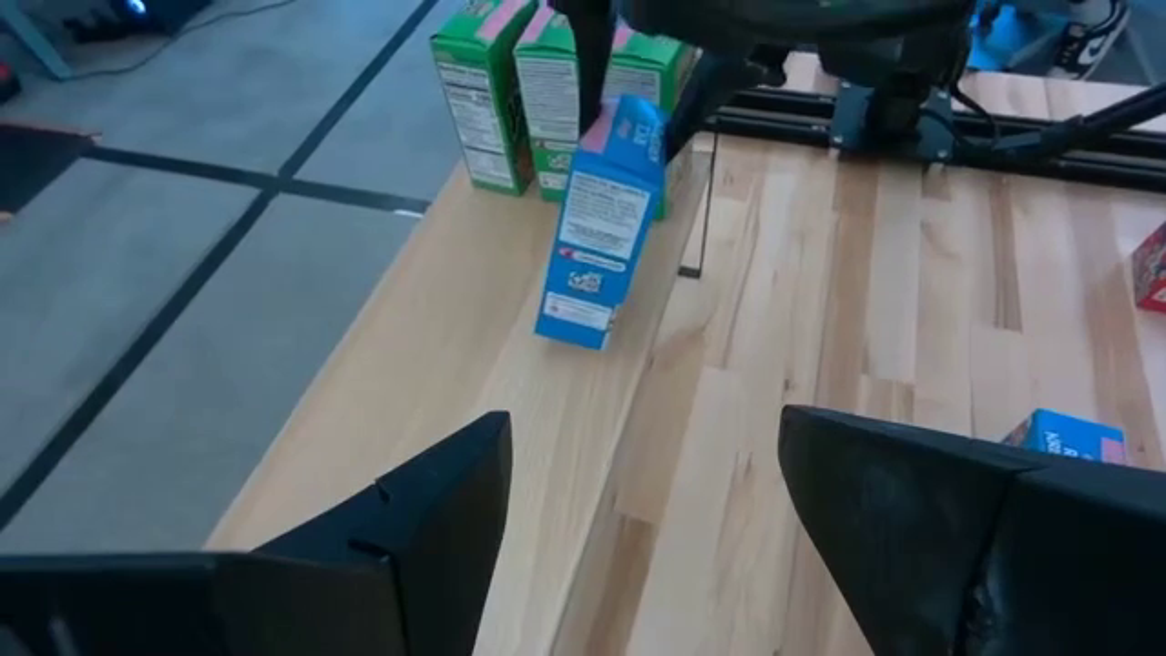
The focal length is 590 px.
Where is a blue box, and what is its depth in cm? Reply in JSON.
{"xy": [616, 164], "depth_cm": 26.9}
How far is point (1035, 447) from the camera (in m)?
0.341
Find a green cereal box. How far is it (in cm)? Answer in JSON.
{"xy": [649, 57], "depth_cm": 33.2}
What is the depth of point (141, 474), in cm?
142.9
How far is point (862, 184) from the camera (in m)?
0.641
